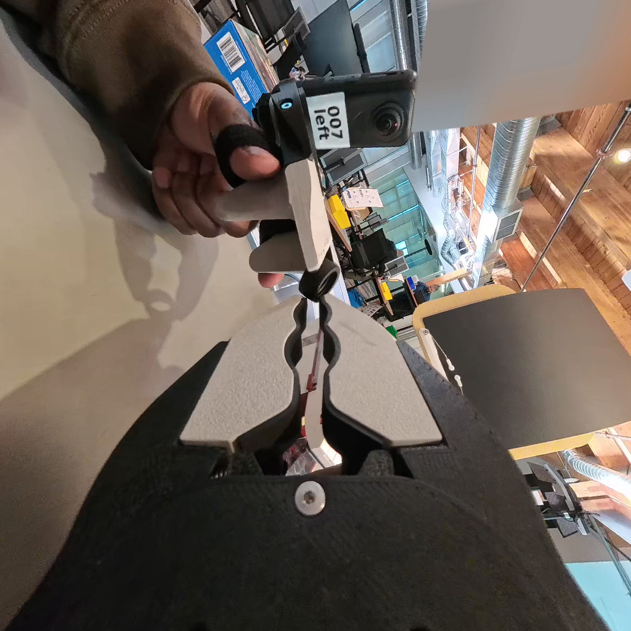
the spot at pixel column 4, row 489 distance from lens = 9.4 cm
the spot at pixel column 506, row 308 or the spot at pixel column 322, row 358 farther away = the spot at pixel column 506, row 308
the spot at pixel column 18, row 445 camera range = 10.1 cm
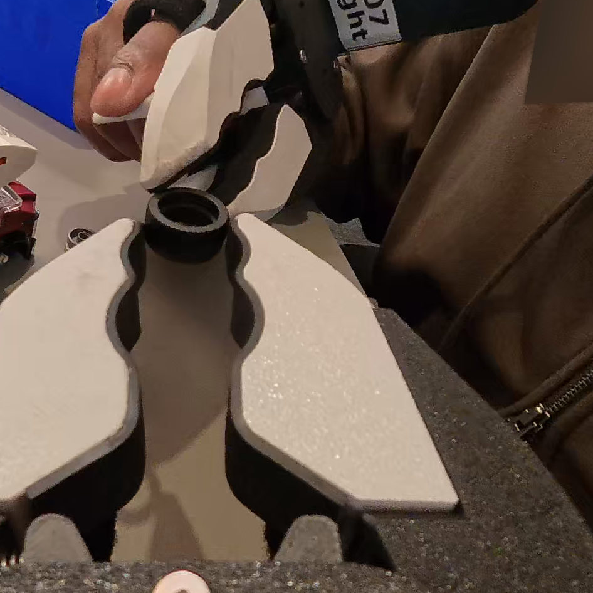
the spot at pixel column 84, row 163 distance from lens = 32.8 cm
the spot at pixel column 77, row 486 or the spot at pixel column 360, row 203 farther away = the spot at pixel column 360, row 203
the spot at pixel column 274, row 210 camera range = 18.3 cm
